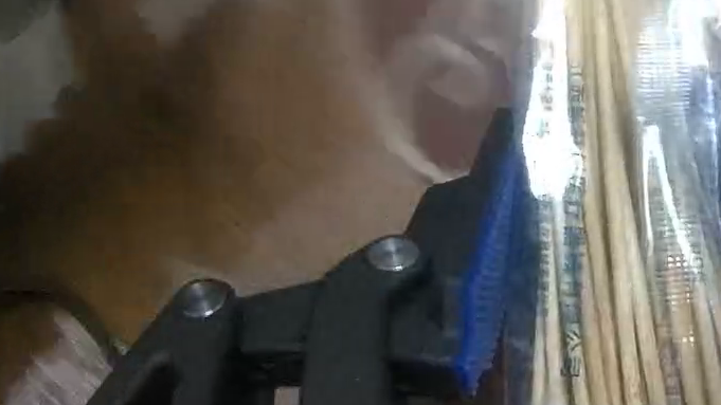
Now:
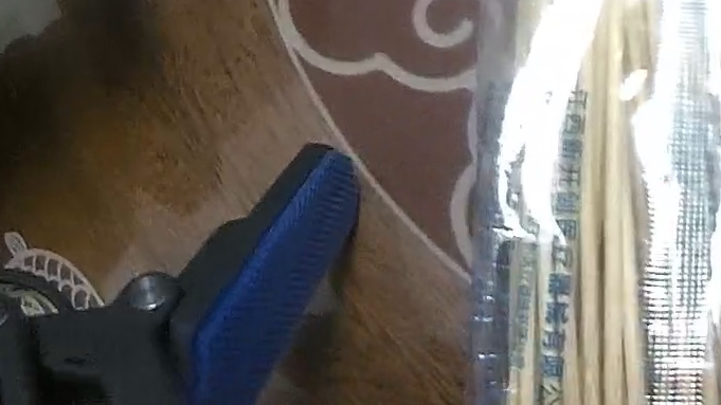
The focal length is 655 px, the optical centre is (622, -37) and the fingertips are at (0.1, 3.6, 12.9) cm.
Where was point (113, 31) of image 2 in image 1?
[172, 100]
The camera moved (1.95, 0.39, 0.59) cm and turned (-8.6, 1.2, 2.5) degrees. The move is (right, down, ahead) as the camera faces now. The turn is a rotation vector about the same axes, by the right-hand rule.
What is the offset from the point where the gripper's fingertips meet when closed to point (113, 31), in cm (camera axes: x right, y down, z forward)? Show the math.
In image 1: (172, 100)
Lens distortion: too large to triangulate
Estimated depth ≈ 12.8 cm
Right of the camera ≈ -12.9 cm
Down from the camera ≈ 1.7 cm
From the fingertips = (right, down, depth) - fingertips = (-12.9, 1.7, 12.8) - (0.1, 3.6, 12.9) = (-13.0, -1.9, -0.1) cm
Between the fingers? no
